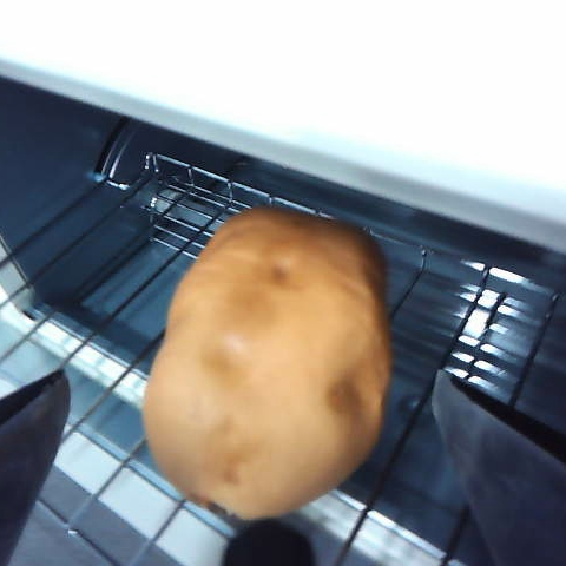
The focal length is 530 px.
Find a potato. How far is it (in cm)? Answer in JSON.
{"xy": [270, 359], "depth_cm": 12.0}
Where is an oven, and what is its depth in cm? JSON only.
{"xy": [407, 106], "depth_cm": 7.5}
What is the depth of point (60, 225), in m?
0.258
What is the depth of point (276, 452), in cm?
11.6
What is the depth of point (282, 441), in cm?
11.6
